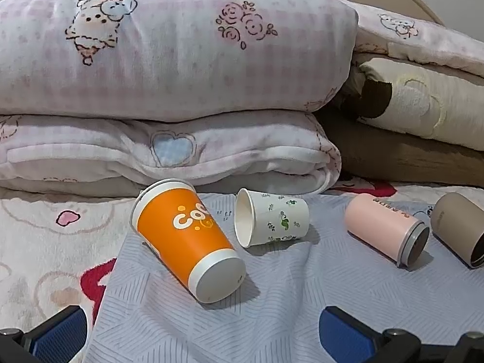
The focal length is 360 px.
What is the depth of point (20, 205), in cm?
52.6
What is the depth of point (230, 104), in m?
0.513
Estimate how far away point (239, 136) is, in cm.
52.6
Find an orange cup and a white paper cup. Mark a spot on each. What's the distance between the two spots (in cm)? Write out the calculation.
Orange cup: at (171, 217), depth: about 37.8 cm
White paper cup: at (266, 217), depth: about 41.4 cm
Difference in the image plane: about 10.6 cm
Depth difference = 41.4 - 37.8 = 3.6 cm
Straight-line distance = sqrt(difference in the image plane^2 + depth difference^2) = sqrt(10.6^2 + 3.6^2) = 11.2 cm
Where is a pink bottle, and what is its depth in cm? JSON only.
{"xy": [390, 230], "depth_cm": 40.4}
